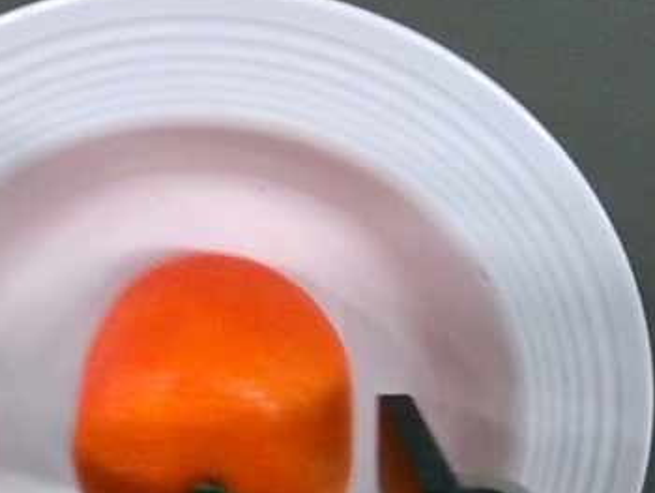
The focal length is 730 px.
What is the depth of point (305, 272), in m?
0.187
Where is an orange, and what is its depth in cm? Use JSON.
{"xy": [210, 415], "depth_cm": 13.5}
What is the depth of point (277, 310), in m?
0.155
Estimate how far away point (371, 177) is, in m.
0.171
